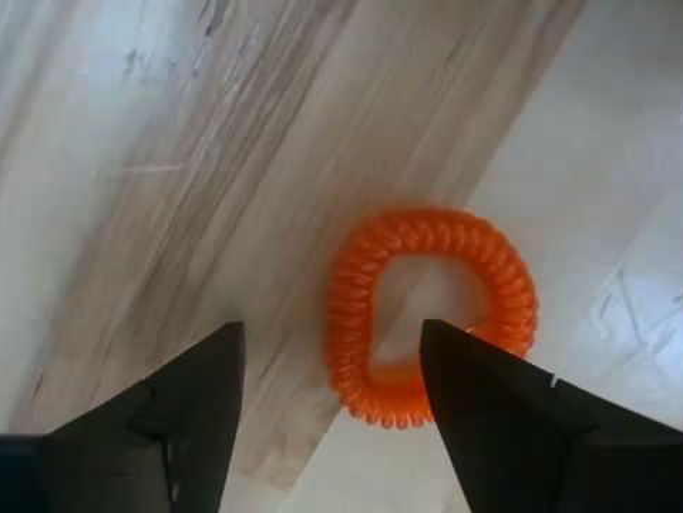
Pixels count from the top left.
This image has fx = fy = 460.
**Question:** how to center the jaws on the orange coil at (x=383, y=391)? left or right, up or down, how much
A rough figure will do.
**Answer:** right 11 mm and down 13 mm

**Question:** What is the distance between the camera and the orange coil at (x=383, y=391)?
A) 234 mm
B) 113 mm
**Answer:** B) 113 mm

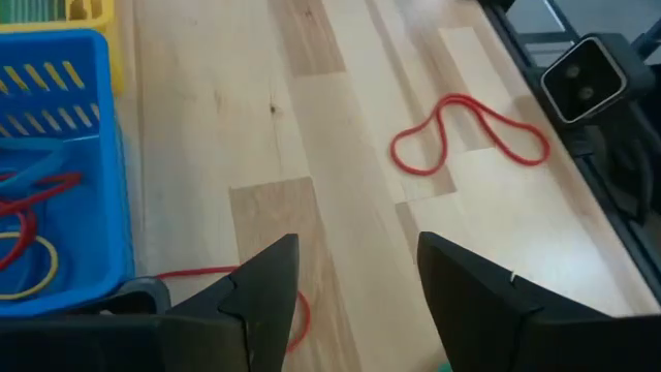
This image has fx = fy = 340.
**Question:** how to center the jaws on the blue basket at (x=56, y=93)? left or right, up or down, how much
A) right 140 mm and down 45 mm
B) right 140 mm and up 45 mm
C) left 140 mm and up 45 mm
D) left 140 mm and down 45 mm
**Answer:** C) left 140 mm and up 45 mm

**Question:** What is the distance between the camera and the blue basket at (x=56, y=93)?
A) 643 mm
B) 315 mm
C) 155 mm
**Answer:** C) 155 mm

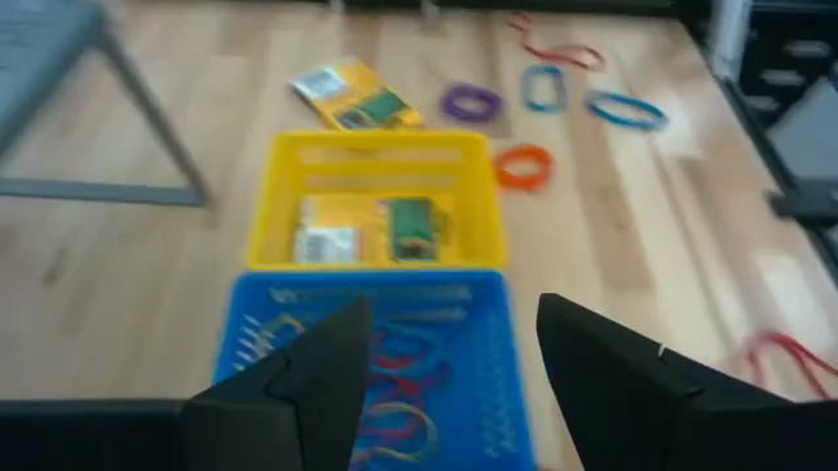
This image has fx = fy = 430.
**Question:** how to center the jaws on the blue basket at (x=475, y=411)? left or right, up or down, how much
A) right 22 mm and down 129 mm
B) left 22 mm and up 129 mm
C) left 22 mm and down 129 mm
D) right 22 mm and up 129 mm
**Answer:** A) right 22 mm and down 129 mm

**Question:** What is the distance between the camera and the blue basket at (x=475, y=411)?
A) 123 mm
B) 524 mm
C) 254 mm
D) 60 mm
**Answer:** C) 254 mm

